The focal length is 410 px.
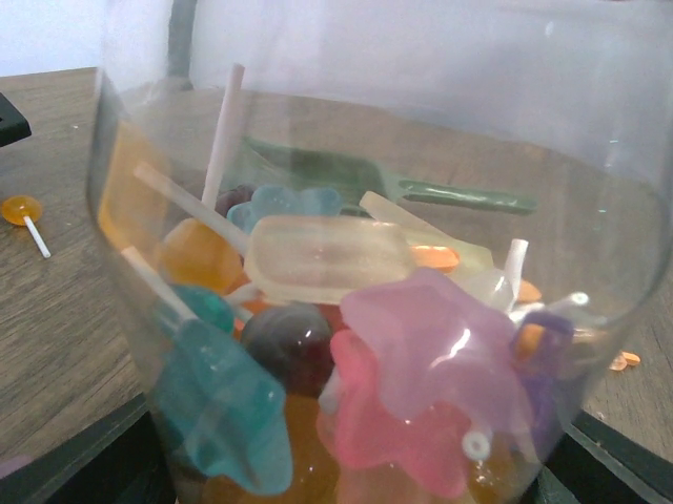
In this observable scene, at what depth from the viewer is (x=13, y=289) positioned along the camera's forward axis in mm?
159

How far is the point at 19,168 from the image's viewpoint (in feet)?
0.806

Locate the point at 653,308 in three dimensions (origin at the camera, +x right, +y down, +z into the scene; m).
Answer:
(0.164, 0.028, 0.214)

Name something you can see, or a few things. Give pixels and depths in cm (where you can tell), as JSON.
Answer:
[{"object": "lollipop", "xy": [21, 210], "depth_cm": 19.1}, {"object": "jar", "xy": [116, 210]}]

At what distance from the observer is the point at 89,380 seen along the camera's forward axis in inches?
5.10

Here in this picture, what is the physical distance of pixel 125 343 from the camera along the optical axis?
0.144 m

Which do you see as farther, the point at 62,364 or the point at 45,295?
the point at 45,295

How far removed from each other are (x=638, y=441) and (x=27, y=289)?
0.231 meters

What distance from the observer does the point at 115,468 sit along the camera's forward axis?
0.206 ft

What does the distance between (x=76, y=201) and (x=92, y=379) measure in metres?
0.132

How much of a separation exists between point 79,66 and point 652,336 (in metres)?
0.654

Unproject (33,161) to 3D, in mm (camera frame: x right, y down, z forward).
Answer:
(-194, -60, 257)

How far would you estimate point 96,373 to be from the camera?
0.434ft

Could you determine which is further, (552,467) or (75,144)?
(75,144)

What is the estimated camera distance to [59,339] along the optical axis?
0.463 feet

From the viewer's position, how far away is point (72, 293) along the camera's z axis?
0.161 metres

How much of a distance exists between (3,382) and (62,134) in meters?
0.242

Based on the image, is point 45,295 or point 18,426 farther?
point 45,295
